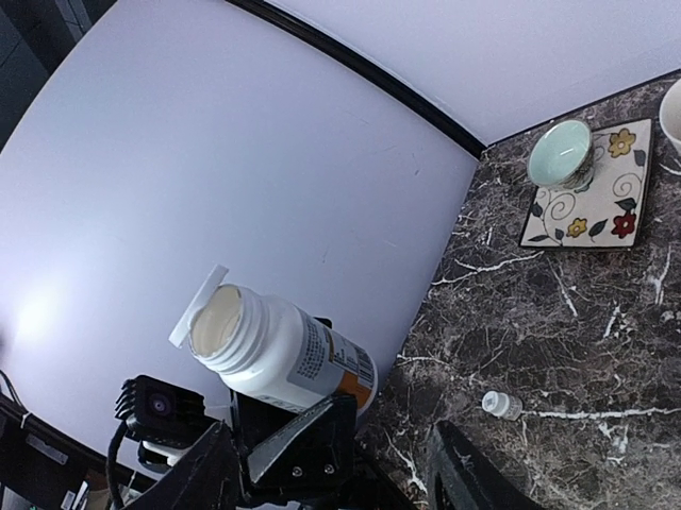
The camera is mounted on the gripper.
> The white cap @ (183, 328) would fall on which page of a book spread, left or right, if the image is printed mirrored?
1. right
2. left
1
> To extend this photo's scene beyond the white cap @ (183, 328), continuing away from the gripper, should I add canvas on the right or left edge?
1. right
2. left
2
